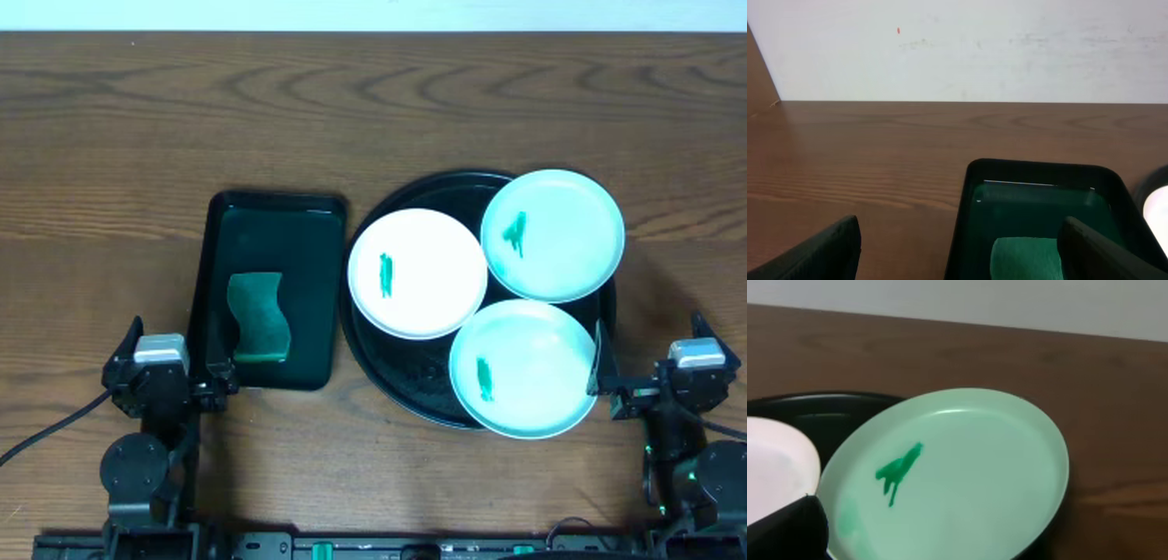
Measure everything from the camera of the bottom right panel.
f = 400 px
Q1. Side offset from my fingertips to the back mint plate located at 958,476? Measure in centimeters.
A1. Around 4.6 centimeters to the left.

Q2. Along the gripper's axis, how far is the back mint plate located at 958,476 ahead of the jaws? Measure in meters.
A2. Approximately 0.181 meters.

